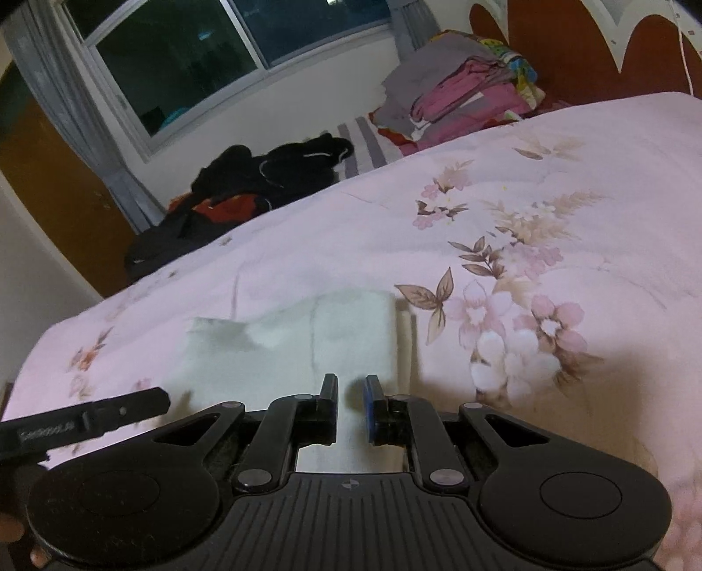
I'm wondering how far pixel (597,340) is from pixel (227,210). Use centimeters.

116.7 cm

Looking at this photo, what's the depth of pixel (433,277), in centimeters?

25.7 cm

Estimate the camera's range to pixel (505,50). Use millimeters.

860 mm

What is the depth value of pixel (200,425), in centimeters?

7.7 cm

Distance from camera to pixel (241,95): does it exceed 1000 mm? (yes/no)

Yes

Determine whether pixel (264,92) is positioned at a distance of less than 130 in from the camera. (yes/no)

Yes

